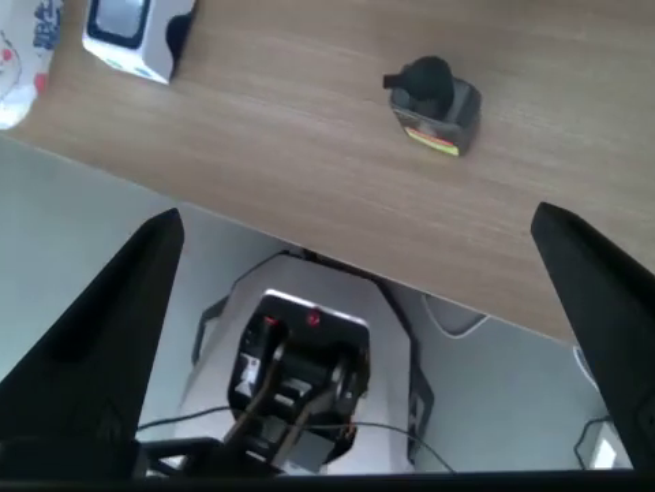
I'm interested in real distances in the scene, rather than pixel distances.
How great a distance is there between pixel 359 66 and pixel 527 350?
857mm

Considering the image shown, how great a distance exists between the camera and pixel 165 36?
486 mm

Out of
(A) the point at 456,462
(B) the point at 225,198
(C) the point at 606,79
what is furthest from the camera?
(A) the point at 456,462

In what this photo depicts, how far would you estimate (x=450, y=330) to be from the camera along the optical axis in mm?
1106

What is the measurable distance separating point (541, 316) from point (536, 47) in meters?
0.24

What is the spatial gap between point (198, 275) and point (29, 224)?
72.8 centimetres

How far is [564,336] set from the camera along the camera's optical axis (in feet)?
1.30

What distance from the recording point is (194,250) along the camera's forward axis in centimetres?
133.3

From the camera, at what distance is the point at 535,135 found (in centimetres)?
40.6

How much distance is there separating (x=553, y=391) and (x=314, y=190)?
87.2cm

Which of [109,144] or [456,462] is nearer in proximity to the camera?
[109,144]

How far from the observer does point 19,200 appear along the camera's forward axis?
1.57 m

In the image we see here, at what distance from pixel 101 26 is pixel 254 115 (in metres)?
0.20

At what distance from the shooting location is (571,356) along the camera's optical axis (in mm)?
1035

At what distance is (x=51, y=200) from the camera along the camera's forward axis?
1535mm

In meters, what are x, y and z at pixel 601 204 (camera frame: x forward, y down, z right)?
(0.388, -0.036, 0.237)

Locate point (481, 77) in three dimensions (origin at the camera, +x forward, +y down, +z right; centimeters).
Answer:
(42.2, -15.9, 14.5)

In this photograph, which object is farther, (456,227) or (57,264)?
(57,264)

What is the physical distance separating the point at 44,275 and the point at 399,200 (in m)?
1.50

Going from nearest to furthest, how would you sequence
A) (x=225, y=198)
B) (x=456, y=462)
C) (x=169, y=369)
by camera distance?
(x=225, y=198) → (x=456, y=462) → (x=169, y=369)

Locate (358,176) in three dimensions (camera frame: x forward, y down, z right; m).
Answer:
(0.453, -0.070, 0.031)

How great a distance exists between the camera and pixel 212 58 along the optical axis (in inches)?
20.29

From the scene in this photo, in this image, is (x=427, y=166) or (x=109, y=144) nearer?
(x=427, y=166)
